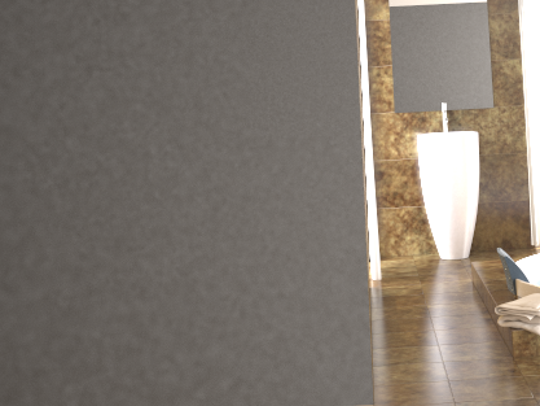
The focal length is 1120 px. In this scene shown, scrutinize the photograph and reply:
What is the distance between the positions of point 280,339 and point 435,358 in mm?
1009

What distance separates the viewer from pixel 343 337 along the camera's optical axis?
5019mm

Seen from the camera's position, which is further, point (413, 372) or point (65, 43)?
point (413, 372)

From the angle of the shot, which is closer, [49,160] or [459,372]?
[49,160]

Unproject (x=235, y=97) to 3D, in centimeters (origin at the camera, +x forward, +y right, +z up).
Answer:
(495, -15, 45)

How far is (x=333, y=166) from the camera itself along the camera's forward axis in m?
4.94

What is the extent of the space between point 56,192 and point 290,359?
1.22 metres

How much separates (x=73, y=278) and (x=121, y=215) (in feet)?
1.04

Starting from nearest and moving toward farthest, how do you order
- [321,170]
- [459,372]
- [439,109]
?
[321,170] < [459,372] < [439,109]

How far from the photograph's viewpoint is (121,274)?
5.06 m

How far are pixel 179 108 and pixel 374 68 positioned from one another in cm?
392

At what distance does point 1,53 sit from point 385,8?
4223 mm

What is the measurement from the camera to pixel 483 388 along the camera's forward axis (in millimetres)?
5124

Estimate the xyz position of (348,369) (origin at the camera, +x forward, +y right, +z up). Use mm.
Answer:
(5030, 342, -672)

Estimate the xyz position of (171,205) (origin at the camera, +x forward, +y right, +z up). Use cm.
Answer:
(502, -42, 0)

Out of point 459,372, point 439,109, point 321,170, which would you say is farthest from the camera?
point 439,109

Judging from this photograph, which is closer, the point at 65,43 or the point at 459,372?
the point at 65,43

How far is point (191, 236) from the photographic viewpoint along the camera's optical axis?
5.02m

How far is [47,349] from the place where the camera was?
16.8ft

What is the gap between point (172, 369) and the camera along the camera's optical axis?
5.09 m

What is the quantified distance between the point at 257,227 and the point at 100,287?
698mm

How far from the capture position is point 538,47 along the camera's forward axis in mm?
8537

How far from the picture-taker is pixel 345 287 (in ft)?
16.4
